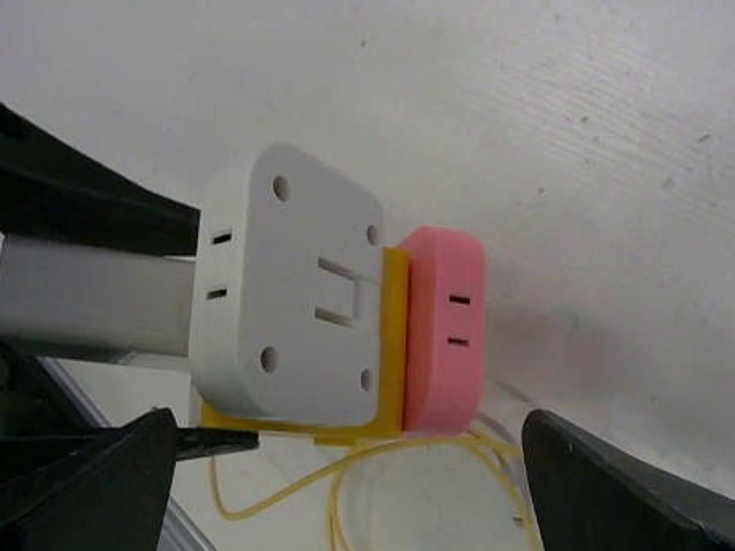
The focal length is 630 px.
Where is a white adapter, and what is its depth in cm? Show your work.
Location: (290, 253)
Endpoints: (279, 418), (297, 151)
Size in the image = √((297 − 279)² + (418 − 151)²) = 268 px
Real size ≈ 6.4 cm
Distance = focal length × real size ÷ size in the image = 630 × 6.4 ÷ 268 = 15.0 cm
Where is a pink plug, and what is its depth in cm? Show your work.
Location: (446, 259)
Endpoints: (442, 229), (442, 433)
Size in the image = 433 − 229 = 204 px
Real size ≈ 5.9 cm
Distance = focal length × real size ÷ size in the image = 630 × 5.9 ÷ 204 = 18.2 cm
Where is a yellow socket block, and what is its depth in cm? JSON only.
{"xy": [385, 427], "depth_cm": 18.0}
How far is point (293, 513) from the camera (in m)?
0.34
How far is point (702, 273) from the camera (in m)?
0.22
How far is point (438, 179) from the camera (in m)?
0.28
